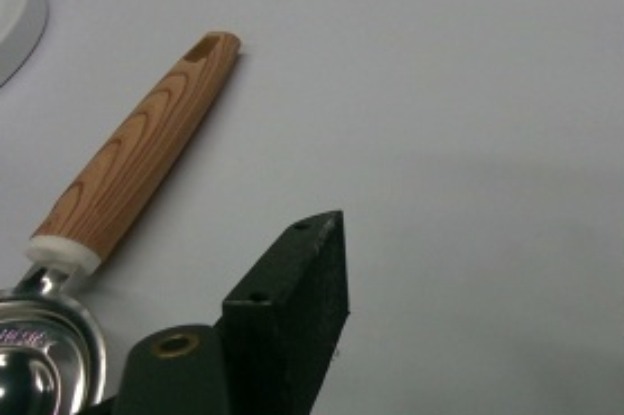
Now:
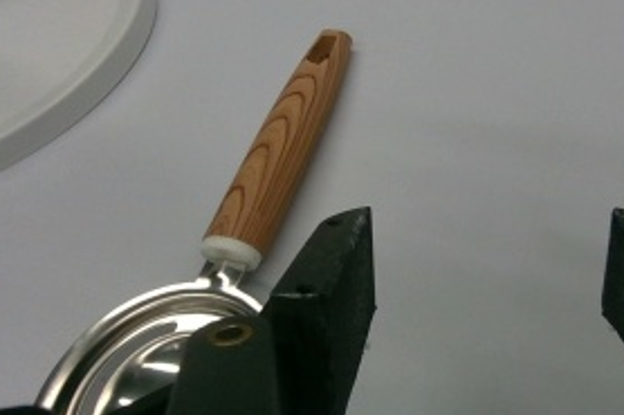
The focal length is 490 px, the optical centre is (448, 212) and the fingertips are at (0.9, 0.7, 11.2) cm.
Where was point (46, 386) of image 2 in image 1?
out of view
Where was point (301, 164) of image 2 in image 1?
[163, 161]
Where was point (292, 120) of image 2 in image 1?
[154, 115]
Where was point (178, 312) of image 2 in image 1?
out of view
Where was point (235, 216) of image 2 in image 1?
[67, 213]
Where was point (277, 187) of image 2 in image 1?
[124, 183]
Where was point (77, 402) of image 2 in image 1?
out of view
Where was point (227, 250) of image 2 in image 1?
[56, 251]
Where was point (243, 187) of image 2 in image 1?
[83, 183]
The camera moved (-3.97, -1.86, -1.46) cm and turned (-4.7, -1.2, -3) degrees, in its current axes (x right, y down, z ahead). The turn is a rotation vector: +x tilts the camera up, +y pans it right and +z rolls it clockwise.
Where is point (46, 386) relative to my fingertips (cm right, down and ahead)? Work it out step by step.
Match in image 1: out of view, so can't triangulate
Estimated depth: about 14.6 cm
Right of the camera: about -12.1 cm
Down from the camera: about 5.3 cm
Offset = (right, down, depth) - fingertips = (-12.1, 5.3, 14.6) - (0.9, 0.7, 11.2) = (-13.0, 4.6, 3.4) cm
If I closed now, would that point be between the fingertips? no
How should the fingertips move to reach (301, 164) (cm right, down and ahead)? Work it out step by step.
Match in image 1: (163, 161)
Lens distortion: small
Corrected for the turn = (163, 161) rotated by (4.7, 1.2, 3) degrees = (177, 106)
Parallax in x = 177 - 301 = -124 px
Pixels from centre = 177 - 448 = -271 px
Depth = (focal length * move right - pixels from centre * move ahead) / parallax = (490 * (-3.97) - (-271) * (-1.46)) / (-124) = (-1945.3 - 395.66) / (-124) = -2340.96 / (-124) = 18.9 cm
Right of the camera = (x - centre x) * depth / focal length = (301 - 448) * 18.9 / 490 = -5.7 cm
Down from the camera = (y - centre y) * depth / focal length = (164 - 212) * 18.9 / 490 = -1.9 cm
Offset = (right, down, depth) - fingertips = (-5.7, -1.9, 18.9) - (0.9, 0.7, 11.2) = (-6.6, -2.6, 7.7) cm
If I closed now, would that point be between the fingertips? no
